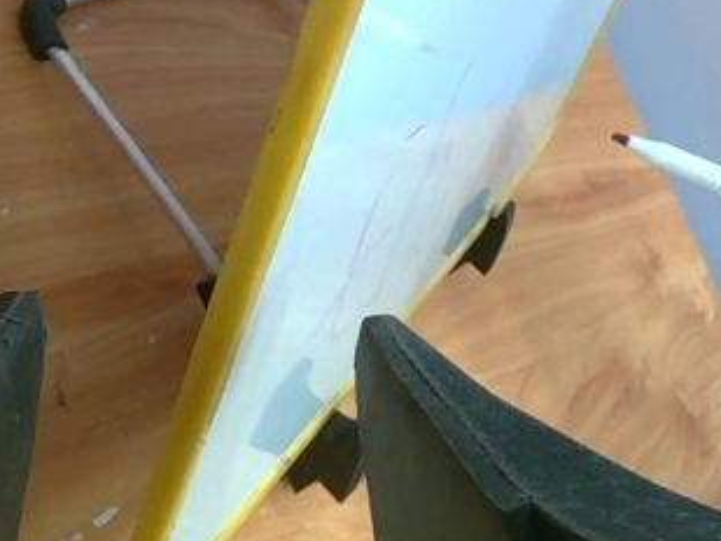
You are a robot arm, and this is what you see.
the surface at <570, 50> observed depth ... 380 millimetres
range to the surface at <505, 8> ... 225 millimetres
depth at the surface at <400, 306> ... 314 millimetres
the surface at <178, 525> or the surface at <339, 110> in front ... the surface at <339, 110>
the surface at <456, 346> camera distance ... 420 millimetres
